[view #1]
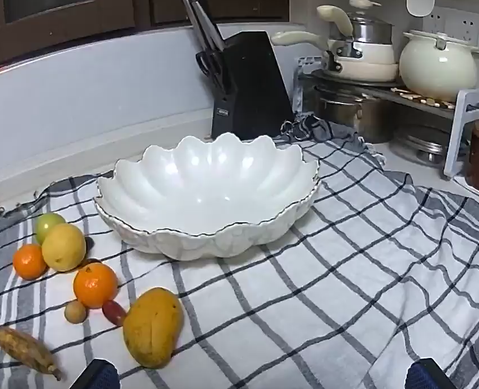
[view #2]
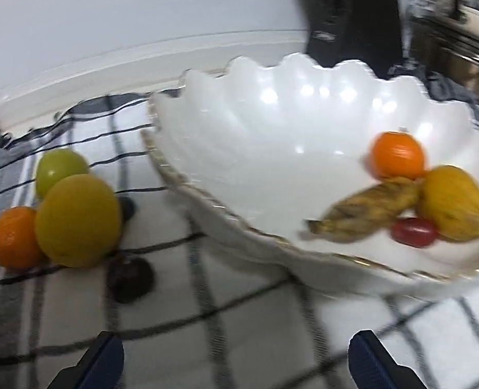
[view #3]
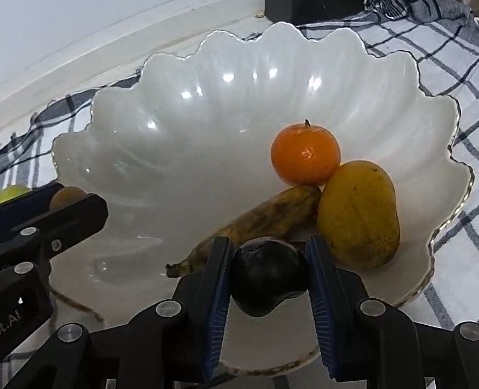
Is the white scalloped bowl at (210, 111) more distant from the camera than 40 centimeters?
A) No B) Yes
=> A) No
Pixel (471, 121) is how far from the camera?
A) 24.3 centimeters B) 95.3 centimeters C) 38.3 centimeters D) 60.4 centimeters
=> A) 24.3 centimeters
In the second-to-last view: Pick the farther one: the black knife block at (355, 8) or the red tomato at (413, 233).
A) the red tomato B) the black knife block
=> B) the black knife block
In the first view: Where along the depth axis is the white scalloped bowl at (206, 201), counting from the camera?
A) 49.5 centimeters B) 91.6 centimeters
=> A) 49.5 centimeters
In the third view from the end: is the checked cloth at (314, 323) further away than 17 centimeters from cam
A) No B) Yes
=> B) Yes
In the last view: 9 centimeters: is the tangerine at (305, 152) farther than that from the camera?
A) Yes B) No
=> A) Yes
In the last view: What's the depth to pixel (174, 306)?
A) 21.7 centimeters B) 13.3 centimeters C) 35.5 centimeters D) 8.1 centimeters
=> D) 8.1 centimeters
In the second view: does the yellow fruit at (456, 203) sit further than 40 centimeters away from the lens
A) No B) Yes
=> A) No
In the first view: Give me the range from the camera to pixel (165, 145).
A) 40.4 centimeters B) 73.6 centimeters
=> B) 73.6 centimeters
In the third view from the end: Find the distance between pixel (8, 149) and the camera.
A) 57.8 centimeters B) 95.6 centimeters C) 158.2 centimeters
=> A) 57.8 centimeters
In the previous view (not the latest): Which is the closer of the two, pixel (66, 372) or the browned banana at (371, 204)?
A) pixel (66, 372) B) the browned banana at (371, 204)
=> A) pixel (66, 372)
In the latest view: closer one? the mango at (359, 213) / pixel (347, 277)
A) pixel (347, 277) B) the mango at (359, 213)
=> A) pixel (347, 277)
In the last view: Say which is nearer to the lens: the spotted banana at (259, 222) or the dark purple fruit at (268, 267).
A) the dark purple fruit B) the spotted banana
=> A) the dark purple fruit
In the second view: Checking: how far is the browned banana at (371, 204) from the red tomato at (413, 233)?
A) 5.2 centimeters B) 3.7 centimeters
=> B) 3.7 centimeters
